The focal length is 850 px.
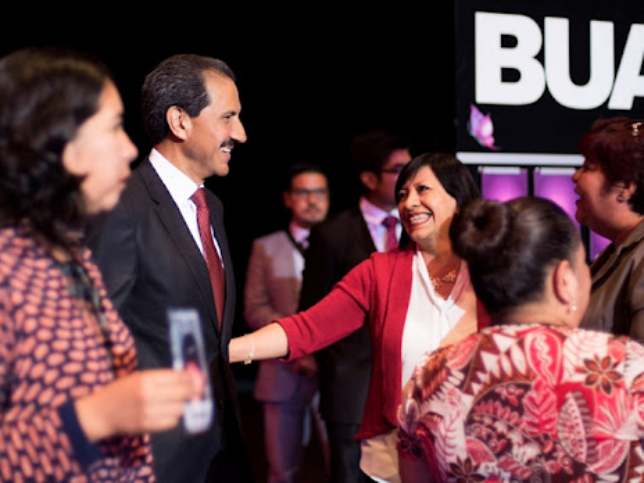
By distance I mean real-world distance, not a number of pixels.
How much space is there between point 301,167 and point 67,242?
4.22 metres

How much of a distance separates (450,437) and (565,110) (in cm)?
276

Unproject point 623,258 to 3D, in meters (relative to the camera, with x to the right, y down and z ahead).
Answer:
(0.77, 0.04, 2.17)

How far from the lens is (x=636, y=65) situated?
4.07 metres

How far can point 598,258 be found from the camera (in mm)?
2420

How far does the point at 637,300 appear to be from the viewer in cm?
199

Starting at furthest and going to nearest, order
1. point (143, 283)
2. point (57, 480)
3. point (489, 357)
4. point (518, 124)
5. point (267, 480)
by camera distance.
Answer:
point (267, 480)
point (518, 124)
point (143, 283)
point (489, 357)
point (57, 480)

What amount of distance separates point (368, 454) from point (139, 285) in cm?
89

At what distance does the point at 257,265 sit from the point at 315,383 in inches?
31.1

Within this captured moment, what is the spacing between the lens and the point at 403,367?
8.40ft

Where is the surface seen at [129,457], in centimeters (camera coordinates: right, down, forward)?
(-32, 36, 143)

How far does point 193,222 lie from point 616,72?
7.90ft

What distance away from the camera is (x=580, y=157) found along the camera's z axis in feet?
12.9

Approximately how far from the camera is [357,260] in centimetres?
401

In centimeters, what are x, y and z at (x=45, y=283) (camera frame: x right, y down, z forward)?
(-42, 6, 131)

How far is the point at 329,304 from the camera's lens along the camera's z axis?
8.91ft

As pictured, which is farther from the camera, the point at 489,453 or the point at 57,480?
the point at 489,453

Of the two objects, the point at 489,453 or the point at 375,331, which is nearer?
the point at 489,453

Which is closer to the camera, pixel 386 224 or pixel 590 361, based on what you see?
pixel 590 361

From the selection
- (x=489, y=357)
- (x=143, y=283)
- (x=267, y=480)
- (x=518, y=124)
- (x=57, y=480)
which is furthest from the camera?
(x=267, y=480)

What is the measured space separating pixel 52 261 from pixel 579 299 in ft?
3.05

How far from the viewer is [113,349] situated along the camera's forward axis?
1.43 meters

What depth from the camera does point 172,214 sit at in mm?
2486
